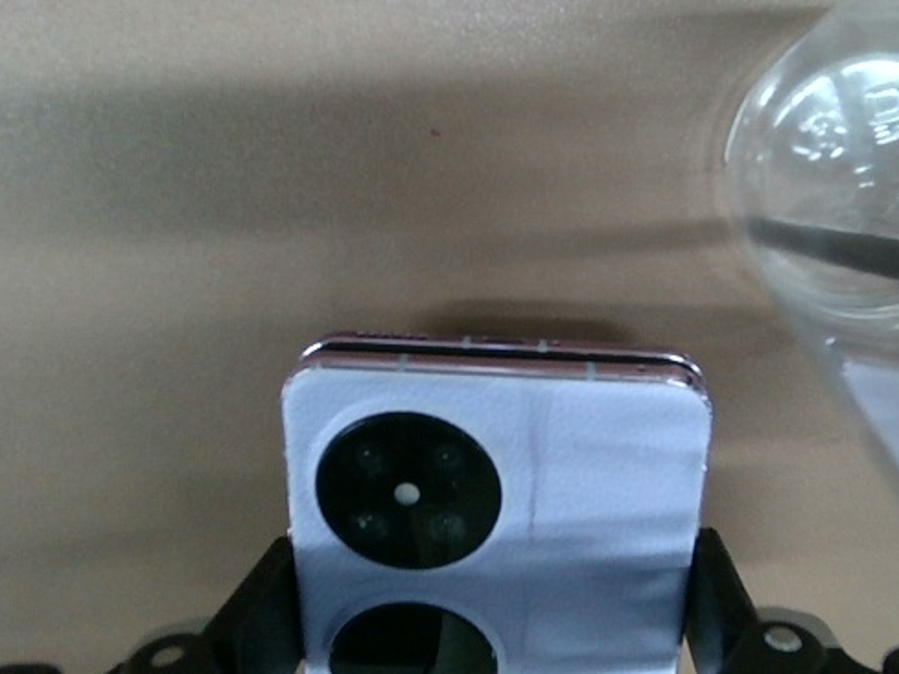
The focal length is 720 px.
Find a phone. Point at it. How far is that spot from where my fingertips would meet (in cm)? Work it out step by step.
Where the fingertips would meet: pixel (501, 542), depth ≈ 16.4 cm
Phone: pixel (496, 496), depth ≈ 12.3 cm
Ahead = object depth - fingertip depth = 12.3 - 16.4 = -4.1 cm
Right of the fingertips ≈ 0.2 cm
Down from the fingertips ≈ -2.3 cm
Distance = √(ahead² + right² + down²) = √((-4.1)² + 0.2² + (-2.3)²) = 4.7 cm
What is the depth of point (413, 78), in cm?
13.6
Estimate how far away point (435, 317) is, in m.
0.151
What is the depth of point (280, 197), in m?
0.141
